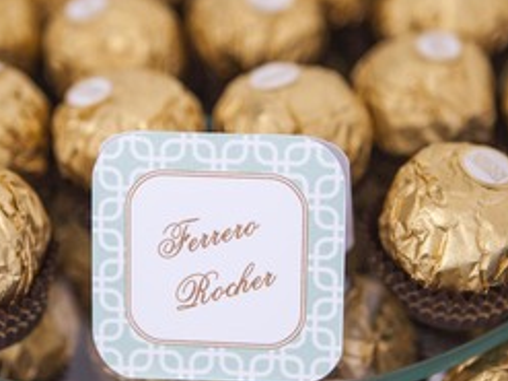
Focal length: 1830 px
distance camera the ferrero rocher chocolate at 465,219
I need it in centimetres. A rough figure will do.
The estimated depth of the ferrero rocher chocolate at 465,219 from the camera is 34 centimetres.
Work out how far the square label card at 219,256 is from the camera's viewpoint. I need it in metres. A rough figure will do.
The distance between the lens and the square label card at 219,256 is 0.32 metres.
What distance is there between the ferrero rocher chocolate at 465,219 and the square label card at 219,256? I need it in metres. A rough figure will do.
Measured point to point, the ferrero rocher chocolate at 465,219 and the square label card at 219,256 are 0.05 metres apart.
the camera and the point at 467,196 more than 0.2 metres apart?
Yes
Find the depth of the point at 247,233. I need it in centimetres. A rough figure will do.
The point at 247,233 sits 32 centimetres from the camera.
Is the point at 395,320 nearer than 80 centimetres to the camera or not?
Yes
